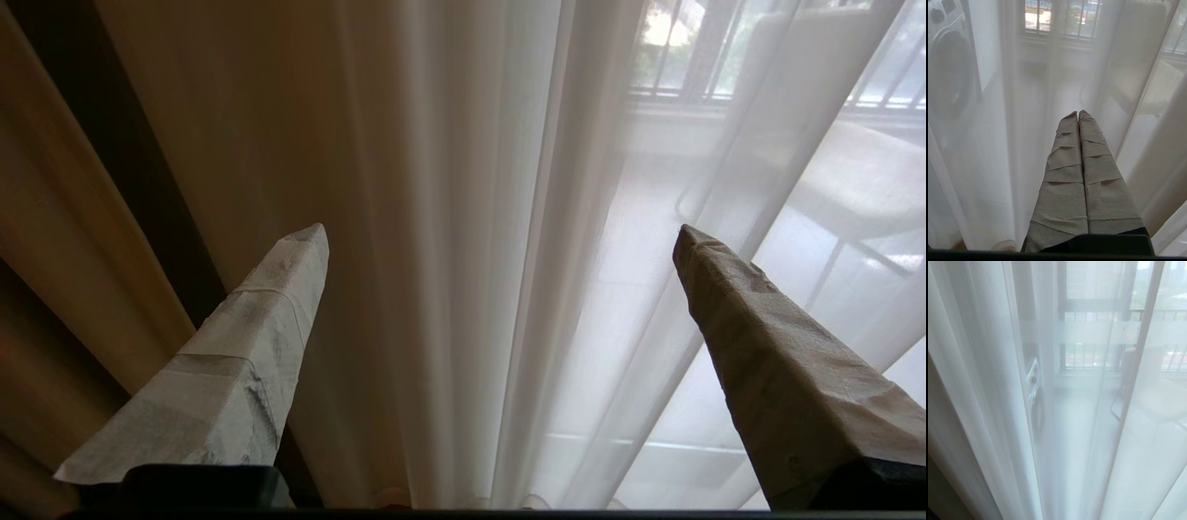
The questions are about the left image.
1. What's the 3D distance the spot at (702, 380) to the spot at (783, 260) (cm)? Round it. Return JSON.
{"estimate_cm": 19}
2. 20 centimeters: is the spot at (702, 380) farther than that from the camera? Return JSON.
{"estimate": true}
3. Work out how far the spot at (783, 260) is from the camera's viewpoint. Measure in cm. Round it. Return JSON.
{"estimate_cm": 48}
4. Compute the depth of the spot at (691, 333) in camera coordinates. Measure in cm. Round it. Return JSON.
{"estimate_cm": 53}
